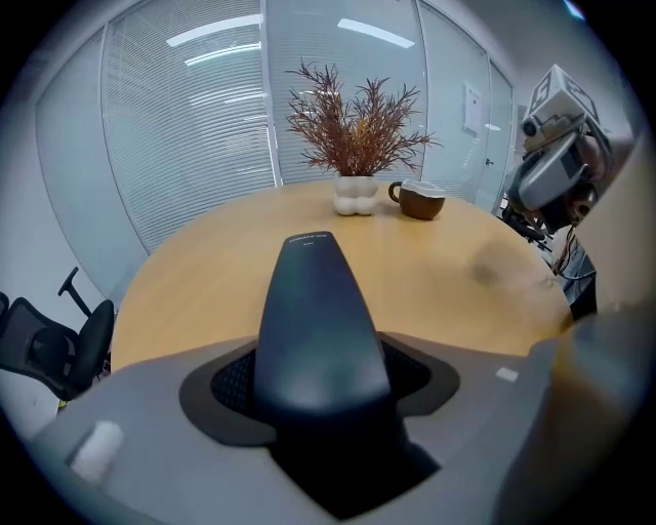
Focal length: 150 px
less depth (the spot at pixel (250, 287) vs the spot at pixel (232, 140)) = the spot at pixel (250, 287)
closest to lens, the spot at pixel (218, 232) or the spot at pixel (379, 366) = the spot at pixel (379, 366)
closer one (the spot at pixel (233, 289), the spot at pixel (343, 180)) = the spot at pixel (233, 289)
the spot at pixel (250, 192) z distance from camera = 32 inches
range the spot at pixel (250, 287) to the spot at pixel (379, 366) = 6 inches
